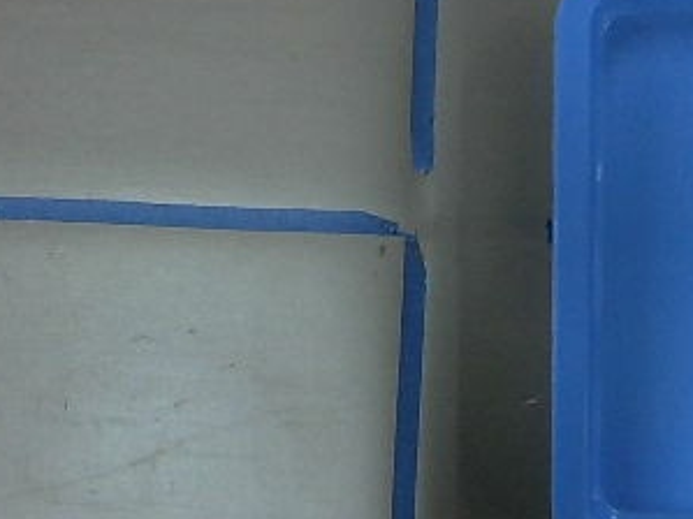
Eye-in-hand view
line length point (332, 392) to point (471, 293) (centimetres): 7.5
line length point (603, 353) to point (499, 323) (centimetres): 4.7
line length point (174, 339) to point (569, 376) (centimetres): 17.1
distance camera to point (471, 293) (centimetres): 47.0
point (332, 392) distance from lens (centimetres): 47.8
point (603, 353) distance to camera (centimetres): 46.8
